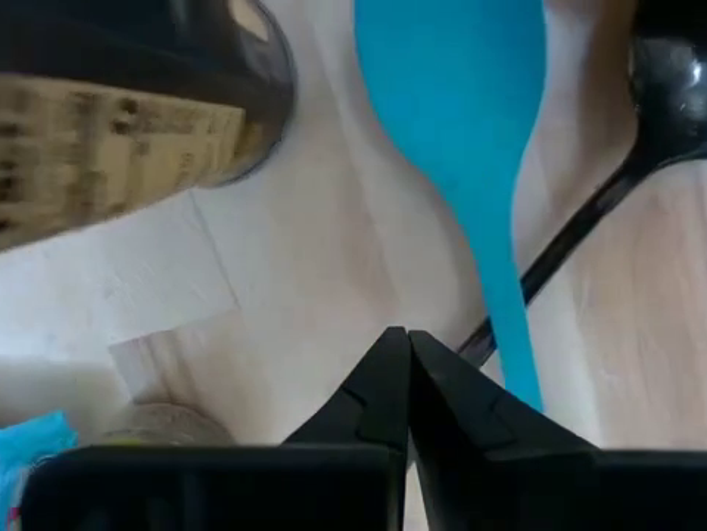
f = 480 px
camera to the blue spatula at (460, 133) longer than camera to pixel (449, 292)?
nope
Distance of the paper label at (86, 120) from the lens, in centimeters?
5.0 centimeters
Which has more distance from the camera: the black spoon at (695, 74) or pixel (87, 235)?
pixel (87, 235)
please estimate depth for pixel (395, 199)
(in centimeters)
12.2 centimeters
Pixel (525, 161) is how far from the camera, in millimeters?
116 millimeters
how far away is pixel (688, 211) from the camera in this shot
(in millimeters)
115 millimeters
